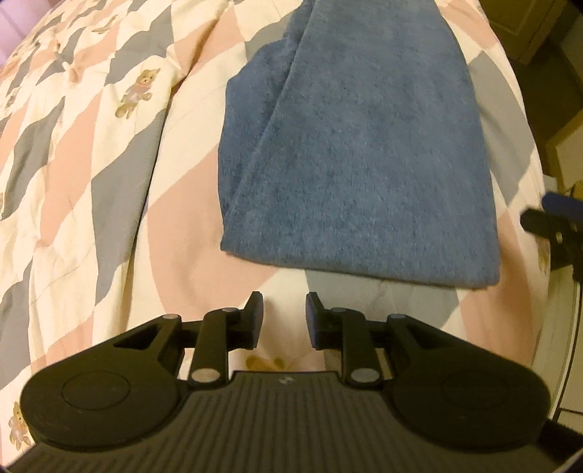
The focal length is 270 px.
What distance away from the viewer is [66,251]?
230mm

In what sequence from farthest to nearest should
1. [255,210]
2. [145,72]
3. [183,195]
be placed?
[145,72] > [183,195] > [255,210]

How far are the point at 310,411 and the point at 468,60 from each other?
0.381 m

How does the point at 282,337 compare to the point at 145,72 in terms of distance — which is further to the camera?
the point at 145,72

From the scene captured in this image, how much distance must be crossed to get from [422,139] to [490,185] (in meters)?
0.073

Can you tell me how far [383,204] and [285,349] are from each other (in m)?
0.127

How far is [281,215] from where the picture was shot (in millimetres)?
179

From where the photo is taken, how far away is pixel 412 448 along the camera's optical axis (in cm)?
3.6

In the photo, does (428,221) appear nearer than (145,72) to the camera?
Yes

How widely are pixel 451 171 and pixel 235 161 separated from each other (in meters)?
0.174

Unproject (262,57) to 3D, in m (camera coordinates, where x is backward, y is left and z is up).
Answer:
(-0.215, 0.023, 0.164)

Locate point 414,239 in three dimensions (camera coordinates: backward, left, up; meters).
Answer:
(-0.187, -0.093, -0.004)

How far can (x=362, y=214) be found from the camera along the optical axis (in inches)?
7.40

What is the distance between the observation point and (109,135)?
24.8 centimetres

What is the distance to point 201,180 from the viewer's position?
0.218m

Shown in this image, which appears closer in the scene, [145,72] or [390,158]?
[390,158]

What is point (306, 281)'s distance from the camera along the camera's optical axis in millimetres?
189

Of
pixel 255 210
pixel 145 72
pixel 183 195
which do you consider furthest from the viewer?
pixel 145 72

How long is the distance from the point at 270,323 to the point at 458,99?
27.1 cm

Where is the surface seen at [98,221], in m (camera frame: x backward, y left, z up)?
(-0.231, 0.194, 0.012)

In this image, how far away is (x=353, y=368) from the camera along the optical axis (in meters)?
0.064

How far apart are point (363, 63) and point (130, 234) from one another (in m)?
0.271

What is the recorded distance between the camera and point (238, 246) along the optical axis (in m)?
0.183
